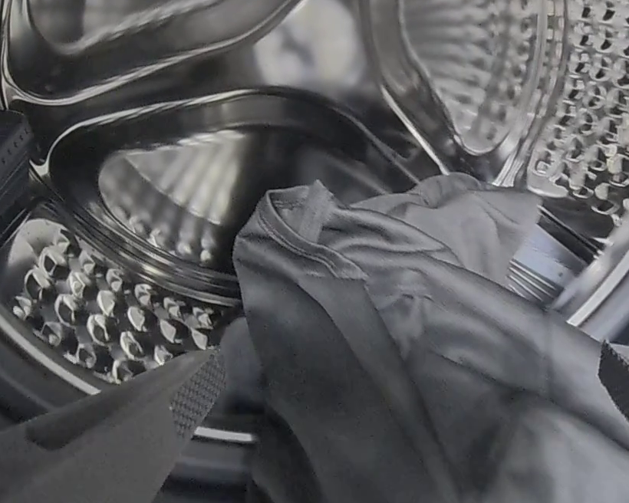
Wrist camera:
1. From where this photo was taken, how far away is the spot at pixel (437, 232), in m? Leave out the unit.
0.217
2. Work out how far the spot at pixel (107, 81) is from the camera's viewpoint. [m] Leave out the unit.
0.288
3. Is the spot at pixel (239, 375) farther from the camera than the spot at pixel (491, 8), or is it the other way around?
spot at pixel (491, 8)
